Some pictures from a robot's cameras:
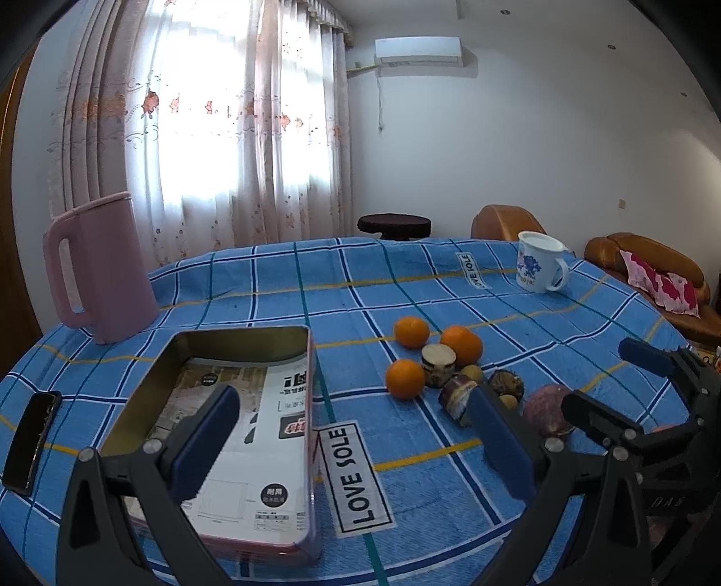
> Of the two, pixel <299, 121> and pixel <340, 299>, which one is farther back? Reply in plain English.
I'd go with pixel <299, 121>.
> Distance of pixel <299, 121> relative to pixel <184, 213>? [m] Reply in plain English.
That's roughly 1.11 meters.
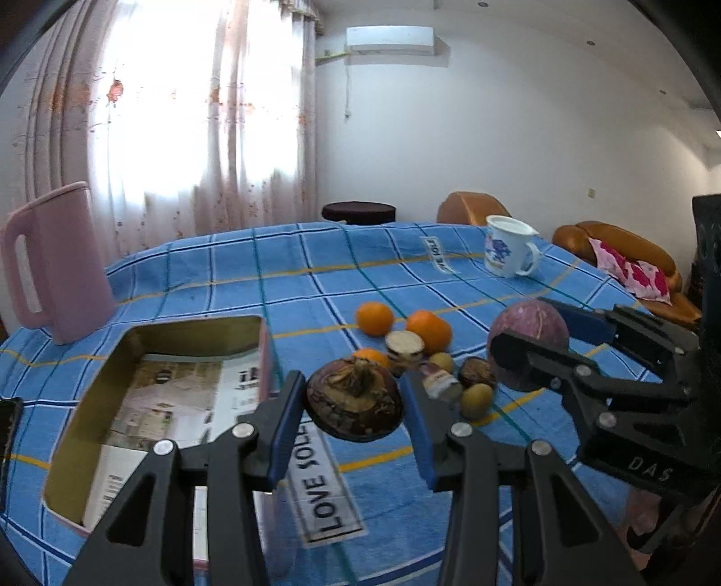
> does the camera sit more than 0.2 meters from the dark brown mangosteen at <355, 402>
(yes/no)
No.
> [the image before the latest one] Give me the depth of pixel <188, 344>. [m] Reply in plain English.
Roughly 0.26 meters from the viewpoint.
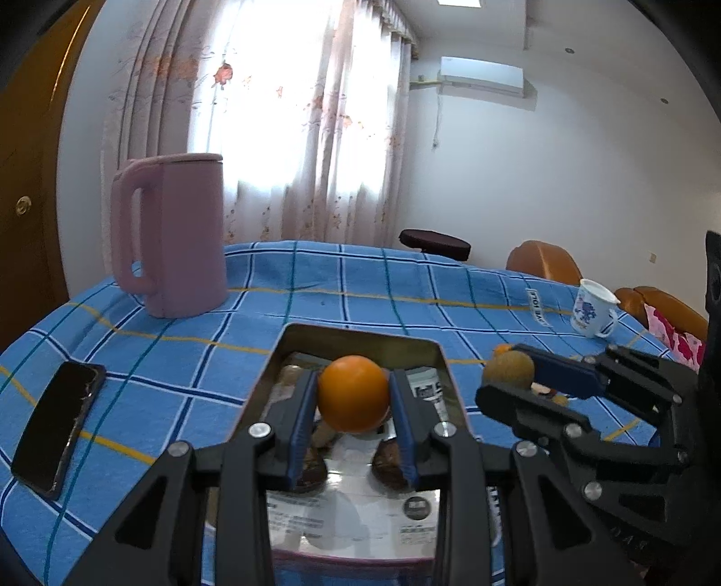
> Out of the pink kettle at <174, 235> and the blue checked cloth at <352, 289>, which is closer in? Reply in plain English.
The pink kettle sits closer.
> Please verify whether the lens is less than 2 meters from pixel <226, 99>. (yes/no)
Yes.
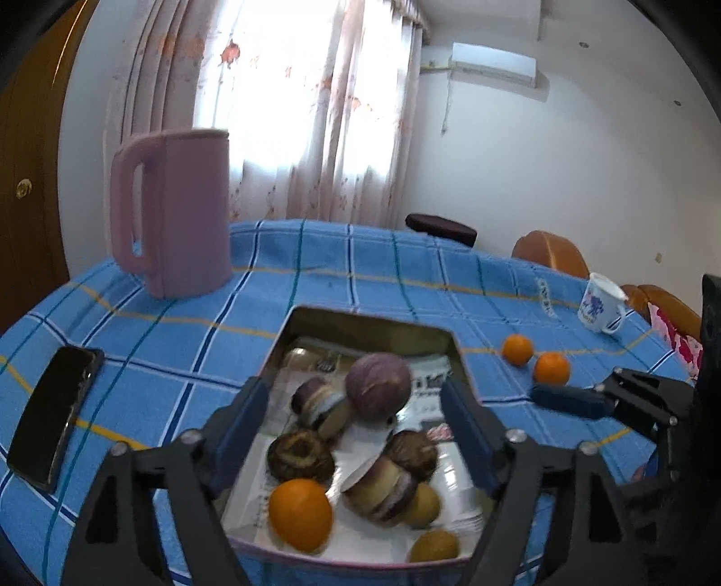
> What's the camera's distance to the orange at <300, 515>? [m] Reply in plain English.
The depth is 0.10 meters.
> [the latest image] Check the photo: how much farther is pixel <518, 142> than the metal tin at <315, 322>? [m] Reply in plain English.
Around 1.55 meters, I think.
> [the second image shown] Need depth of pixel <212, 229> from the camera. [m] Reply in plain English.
1.27 meters from the camera.
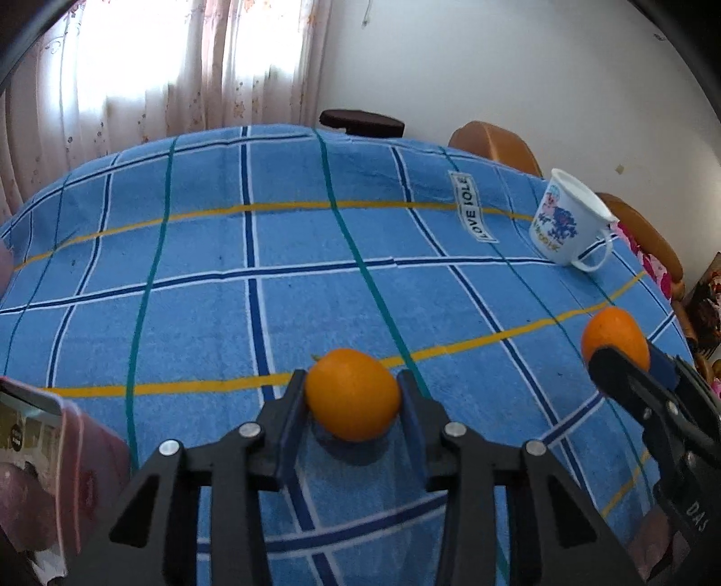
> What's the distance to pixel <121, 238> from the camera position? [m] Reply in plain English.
I'd estimate 0.18 meters.
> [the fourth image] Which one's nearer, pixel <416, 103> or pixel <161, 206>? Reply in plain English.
It's pixel <161, 206>.
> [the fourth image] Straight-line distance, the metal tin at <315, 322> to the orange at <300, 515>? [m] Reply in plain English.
~0.17 meters
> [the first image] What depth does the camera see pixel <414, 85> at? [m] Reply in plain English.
Its depth is about 1.90 meters.
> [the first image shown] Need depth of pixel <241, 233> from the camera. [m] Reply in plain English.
1.36 meters from the camera.
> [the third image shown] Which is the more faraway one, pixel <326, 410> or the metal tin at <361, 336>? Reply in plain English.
The metal tin at <361, 336> is the more distant one.
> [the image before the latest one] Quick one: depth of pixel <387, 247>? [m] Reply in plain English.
That's 0.44 meters.
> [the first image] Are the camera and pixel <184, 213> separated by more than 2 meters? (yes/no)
No.
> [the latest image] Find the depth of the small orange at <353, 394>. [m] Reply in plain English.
About 0.10 meters from the camera.
